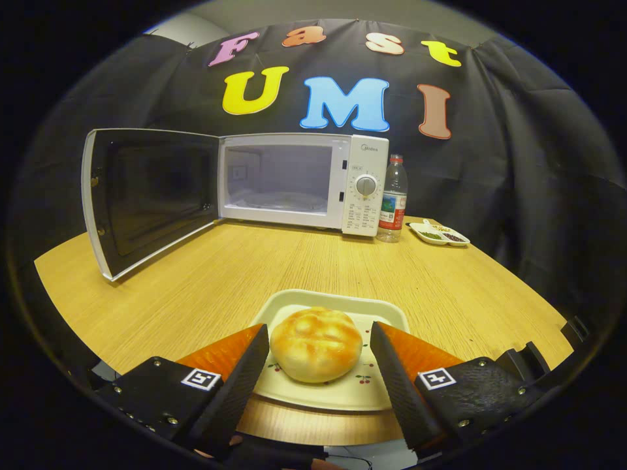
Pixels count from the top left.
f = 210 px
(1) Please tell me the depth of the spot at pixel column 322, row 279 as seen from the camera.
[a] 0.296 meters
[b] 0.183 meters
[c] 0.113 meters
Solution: [a]
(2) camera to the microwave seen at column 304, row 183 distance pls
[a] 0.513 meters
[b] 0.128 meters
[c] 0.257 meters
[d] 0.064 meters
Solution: [a]
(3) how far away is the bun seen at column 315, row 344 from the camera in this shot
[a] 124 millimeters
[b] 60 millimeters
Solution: [a]
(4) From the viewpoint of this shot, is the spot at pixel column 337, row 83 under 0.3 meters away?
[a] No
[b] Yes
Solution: [a]
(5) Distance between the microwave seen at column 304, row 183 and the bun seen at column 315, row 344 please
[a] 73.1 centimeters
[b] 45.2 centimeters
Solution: [b]
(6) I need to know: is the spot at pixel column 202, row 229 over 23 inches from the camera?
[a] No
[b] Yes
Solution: [a]
